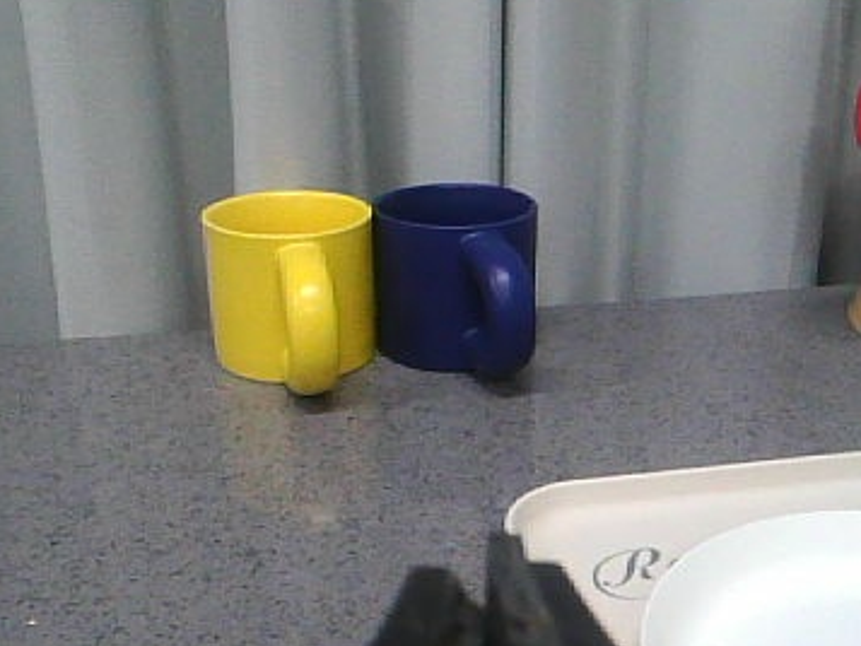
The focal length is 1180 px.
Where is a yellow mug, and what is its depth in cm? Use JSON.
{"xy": [293, 292], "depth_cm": 56.5}
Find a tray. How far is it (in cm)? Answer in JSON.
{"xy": [613, 533], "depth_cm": 47.5}
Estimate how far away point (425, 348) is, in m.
0.626
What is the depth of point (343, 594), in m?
0.439
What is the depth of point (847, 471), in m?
0.513
